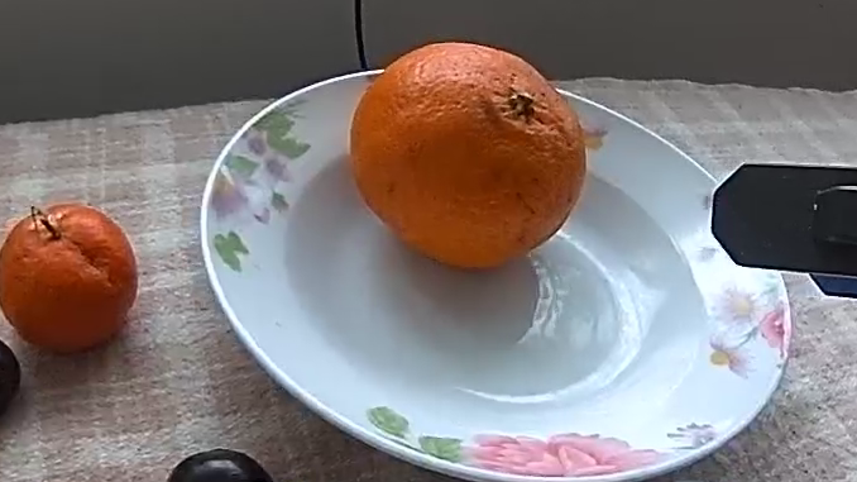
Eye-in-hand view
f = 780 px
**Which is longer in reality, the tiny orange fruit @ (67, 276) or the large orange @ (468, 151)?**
The large orange.

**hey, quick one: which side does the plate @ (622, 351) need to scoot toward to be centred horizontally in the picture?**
Left.

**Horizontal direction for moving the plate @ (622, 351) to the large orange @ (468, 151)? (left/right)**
Left.

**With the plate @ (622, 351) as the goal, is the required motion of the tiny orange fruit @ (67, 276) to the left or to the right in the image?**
Right.

